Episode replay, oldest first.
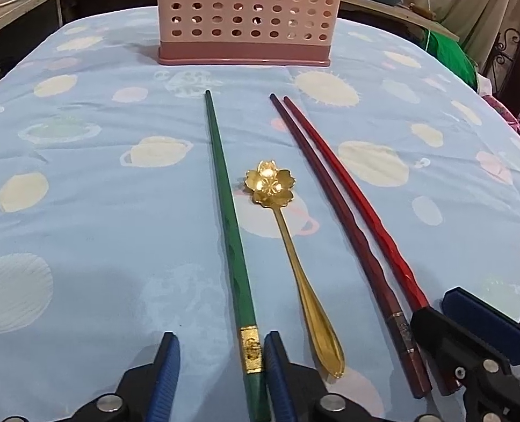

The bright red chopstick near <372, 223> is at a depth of 7.0 inches.
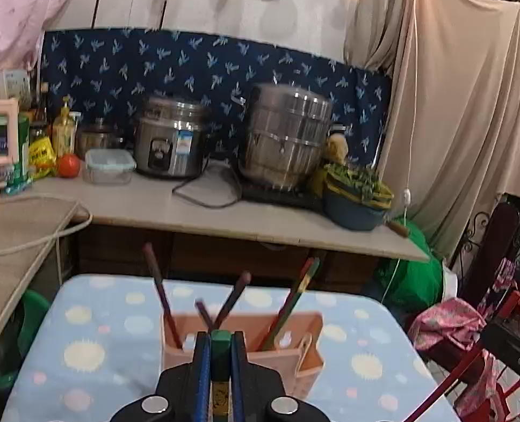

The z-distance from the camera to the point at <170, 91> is 46.8 inches.
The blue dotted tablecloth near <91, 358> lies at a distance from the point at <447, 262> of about 61.4 inches.
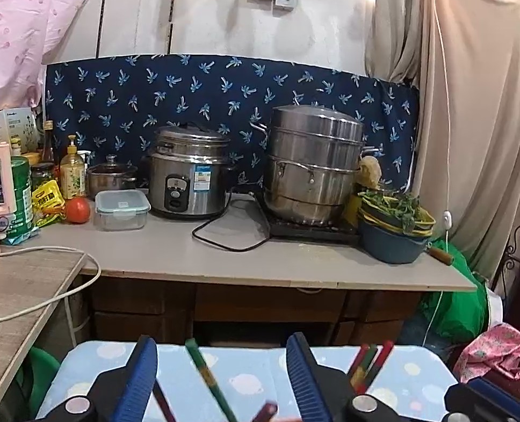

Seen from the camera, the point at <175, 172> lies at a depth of 35.4 inches.
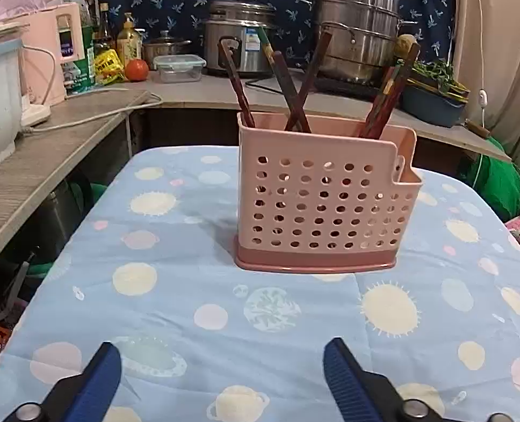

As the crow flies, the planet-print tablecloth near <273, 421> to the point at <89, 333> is 6.7 inches.
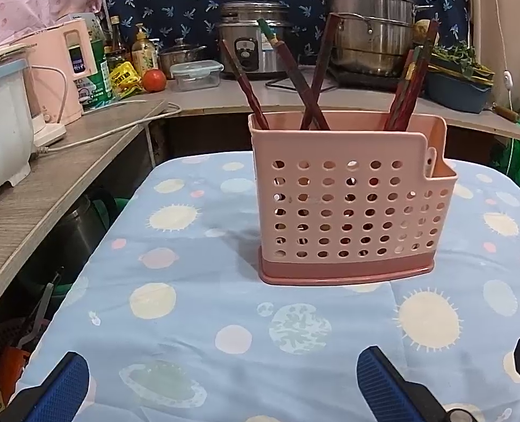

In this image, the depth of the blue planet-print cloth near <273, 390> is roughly 8.4 inches.
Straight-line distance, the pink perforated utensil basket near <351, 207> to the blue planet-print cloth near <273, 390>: 6.0 inches.
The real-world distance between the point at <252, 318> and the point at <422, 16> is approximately 51.4 inches.
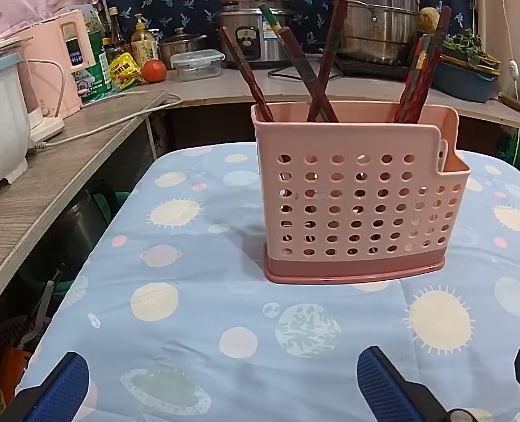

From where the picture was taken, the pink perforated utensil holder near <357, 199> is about 9.7 inches away.
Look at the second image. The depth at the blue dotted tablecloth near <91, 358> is 15.2 inches.
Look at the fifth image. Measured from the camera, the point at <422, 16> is 39.6 inches away.
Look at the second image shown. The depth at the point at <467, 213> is 52.7 inches.
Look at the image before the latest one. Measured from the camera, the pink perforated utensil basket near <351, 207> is 10.3 inches away.
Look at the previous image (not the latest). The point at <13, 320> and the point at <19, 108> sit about 15.4 inches from each other.
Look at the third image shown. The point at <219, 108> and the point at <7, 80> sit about 29.0 inches from each other.
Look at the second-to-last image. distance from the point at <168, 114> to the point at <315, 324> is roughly 20.3 inches
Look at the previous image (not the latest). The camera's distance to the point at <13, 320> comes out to 18.4 inches.
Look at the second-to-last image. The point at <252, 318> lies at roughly 10.6 inches from the camera.
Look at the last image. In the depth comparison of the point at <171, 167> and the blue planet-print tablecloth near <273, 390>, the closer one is the blue planet-print tablecloth near <273, 390>.
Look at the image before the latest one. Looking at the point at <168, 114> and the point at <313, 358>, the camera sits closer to the point at <313, 358>.
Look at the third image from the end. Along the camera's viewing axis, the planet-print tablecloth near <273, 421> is 7.9 inches out.
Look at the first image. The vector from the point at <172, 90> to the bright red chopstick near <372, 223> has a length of 7.4 inches.
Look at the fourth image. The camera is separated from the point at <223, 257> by 13.6 inches.
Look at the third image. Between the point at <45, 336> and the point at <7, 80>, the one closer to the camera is the point at <45, 336>.
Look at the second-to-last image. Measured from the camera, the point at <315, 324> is 10.3 inches away.
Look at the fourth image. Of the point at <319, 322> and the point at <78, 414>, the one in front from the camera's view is the point at <78, 414>.
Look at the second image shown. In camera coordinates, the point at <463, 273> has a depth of 55.3 inches.
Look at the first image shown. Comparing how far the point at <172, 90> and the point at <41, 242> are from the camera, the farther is the point at <172, 90>.
